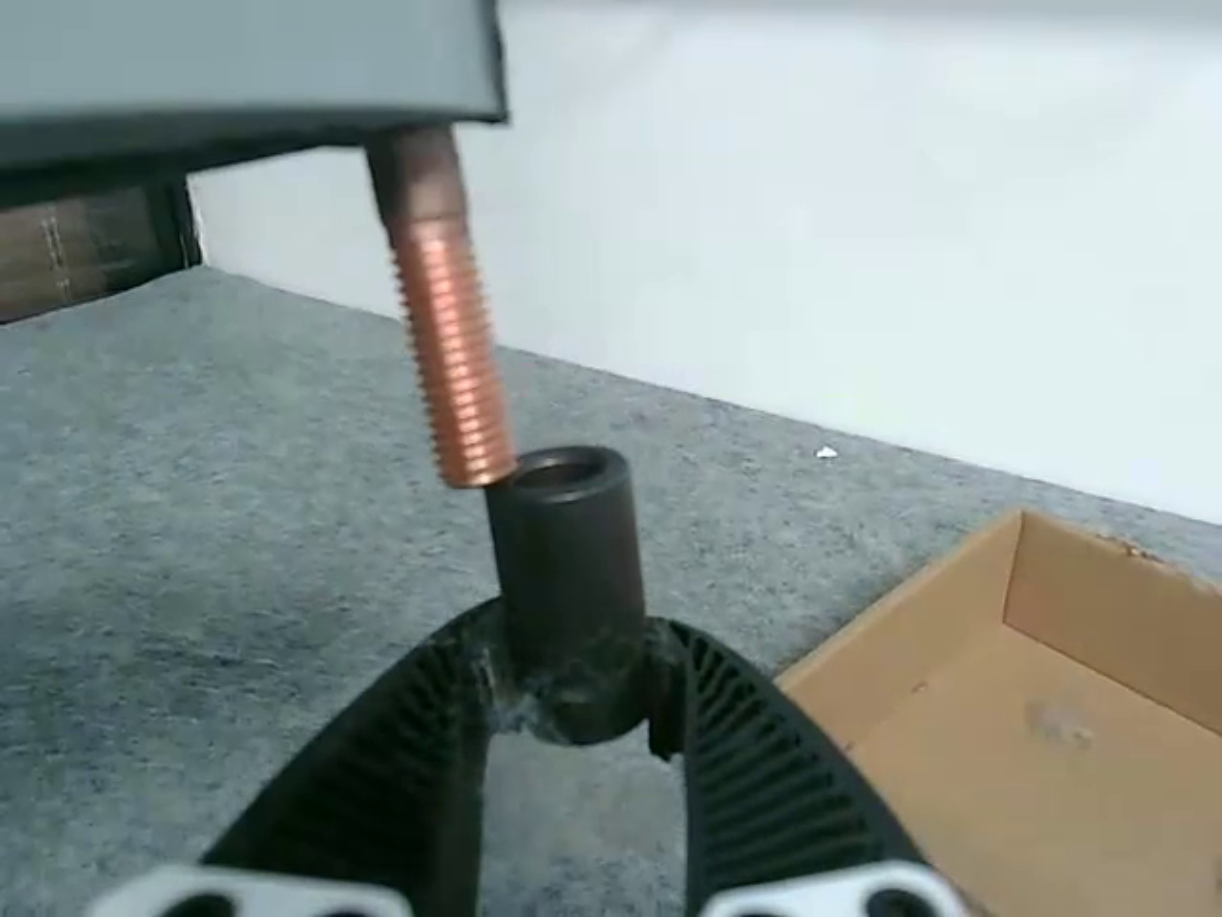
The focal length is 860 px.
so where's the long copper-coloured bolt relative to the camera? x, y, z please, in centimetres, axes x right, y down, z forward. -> [-2.6, -3.4, 10.1]
